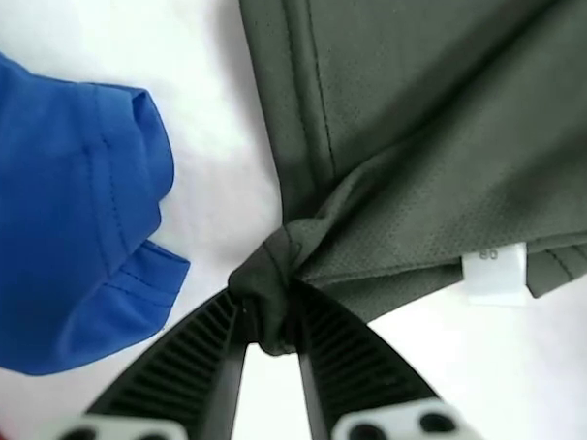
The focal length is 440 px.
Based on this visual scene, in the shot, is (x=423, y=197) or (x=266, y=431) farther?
(x=266, y=431)

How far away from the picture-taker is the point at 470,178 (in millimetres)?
125

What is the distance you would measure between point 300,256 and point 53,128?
7.9 cm

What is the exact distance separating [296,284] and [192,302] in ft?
0.151

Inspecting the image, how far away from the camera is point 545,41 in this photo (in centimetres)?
11.9

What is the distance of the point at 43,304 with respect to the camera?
0.403ft

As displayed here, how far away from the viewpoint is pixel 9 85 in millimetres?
125

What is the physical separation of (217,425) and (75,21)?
0.387 feet

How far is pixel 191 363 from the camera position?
0.094 m

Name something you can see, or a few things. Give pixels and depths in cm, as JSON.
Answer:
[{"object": "small white label", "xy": [495, 275], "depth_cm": 12.9}]

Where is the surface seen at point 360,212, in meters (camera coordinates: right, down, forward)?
(0.020, -0.002, 0.128)

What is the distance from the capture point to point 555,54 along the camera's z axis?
0.395 feet

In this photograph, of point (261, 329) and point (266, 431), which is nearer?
point (261, 329)

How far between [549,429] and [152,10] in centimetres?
19.6

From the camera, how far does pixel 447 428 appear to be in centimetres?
7.4

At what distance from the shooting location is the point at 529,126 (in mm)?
125

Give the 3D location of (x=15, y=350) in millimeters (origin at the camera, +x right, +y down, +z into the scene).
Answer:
(-79, 37, 124)
